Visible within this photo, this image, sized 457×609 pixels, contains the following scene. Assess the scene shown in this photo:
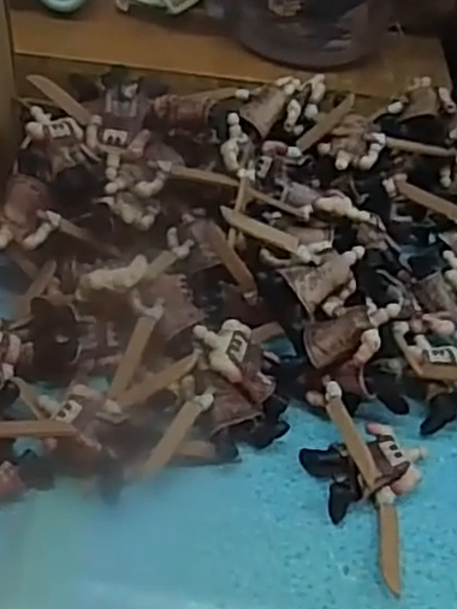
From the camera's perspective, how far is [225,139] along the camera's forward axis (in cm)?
42.6

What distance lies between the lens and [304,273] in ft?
1.30

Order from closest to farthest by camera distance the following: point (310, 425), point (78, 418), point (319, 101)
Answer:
point (78, 418) < point (310, 425) < point (319, 101)

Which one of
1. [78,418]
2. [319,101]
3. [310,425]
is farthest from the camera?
[319,101]

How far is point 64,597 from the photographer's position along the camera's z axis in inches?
12.85

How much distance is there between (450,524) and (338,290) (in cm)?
12.6

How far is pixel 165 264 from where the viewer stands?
1.400ft

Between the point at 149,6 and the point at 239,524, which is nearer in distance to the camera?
the point at 239,524

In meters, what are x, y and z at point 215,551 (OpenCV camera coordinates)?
(-0.006, 0.112, 0.348)

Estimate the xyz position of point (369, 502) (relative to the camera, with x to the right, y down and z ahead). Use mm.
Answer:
(68, 95, 372)

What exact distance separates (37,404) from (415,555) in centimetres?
19.1

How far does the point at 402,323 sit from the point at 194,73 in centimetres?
22.3

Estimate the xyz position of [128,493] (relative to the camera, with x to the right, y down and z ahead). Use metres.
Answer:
(-0.048, 0.089, 0.360)

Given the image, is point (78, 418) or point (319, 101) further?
point (319, 101)

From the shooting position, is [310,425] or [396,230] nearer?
[310,425]

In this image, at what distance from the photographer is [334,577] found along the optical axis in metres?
0.35

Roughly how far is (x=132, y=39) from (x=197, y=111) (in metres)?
0.14

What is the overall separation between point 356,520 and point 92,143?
0.24 metres

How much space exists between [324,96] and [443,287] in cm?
14.7

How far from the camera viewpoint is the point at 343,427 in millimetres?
371

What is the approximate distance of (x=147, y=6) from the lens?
1.831 feet

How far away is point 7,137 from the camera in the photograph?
43.7 centimetres

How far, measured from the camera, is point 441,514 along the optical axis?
1.228ft
